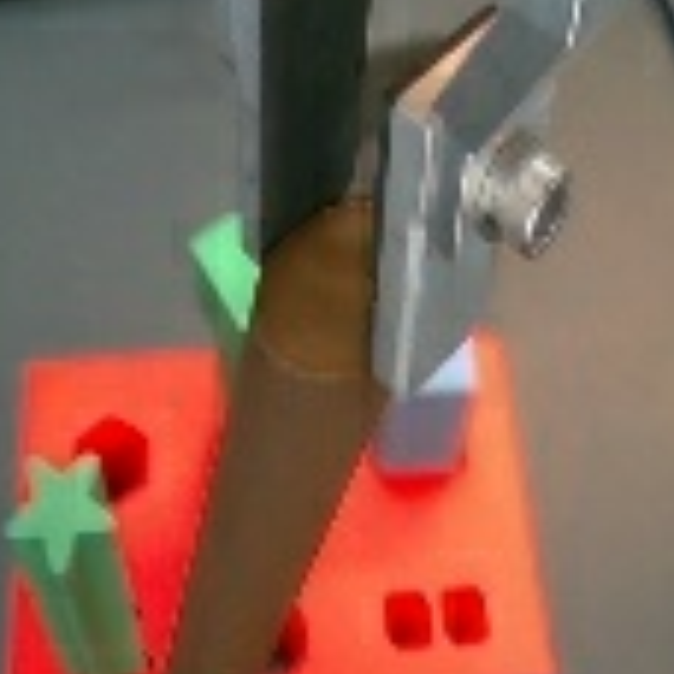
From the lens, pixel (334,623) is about 392mm away.
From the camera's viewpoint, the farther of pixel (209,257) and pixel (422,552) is pixel (422,552).
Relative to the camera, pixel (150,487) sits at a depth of 415mm.
